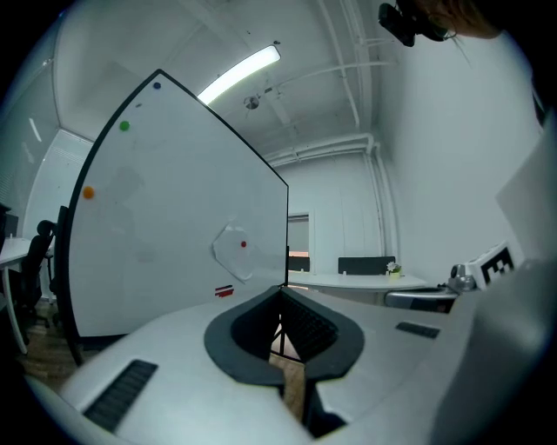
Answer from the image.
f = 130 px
Which is closer to the camera if you compare the sheet at (233, 253) and point (263, 198)?

The sheet at (233, 253).

In this picture, how far from the camera is point (214, 122) in m?

0.49 m.

Compute the depth of point (318, 262) in camera coordinates. Use m.

2.00 m.

What's the z-distance of point (287, 150) from the camera in m?

2.23 m.

